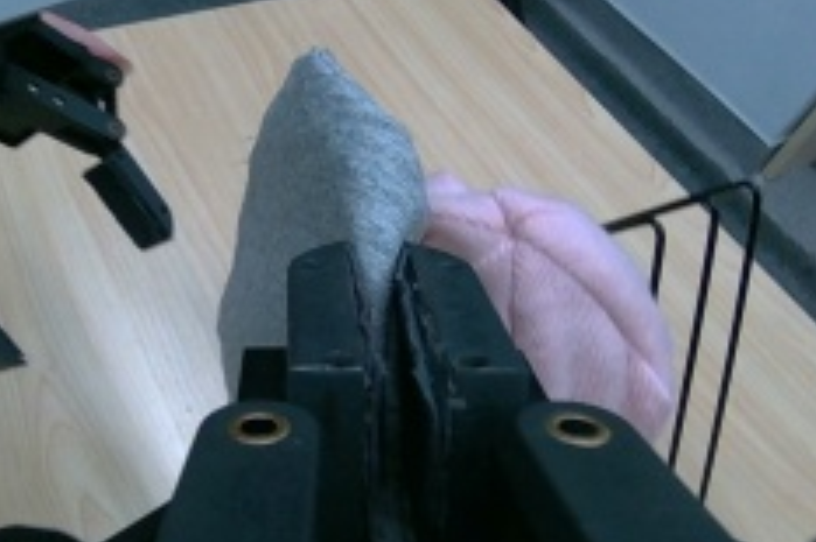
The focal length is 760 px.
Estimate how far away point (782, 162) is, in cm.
143.8
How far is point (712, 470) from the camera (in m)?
0.429
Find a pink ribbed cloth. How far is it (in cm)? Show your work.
Pixel: (562, 277)
Edge pixels: (478, 189), (667, 422)
Span in the image = √((667 - 478)² + (422 - 189)²) = 300 px
Real span ≈ 10.3 cm
Depth = focal length · real span / span in the image = 760 · 10.3 / 300 = 26.1 cm
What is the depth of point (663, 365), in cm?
25.8
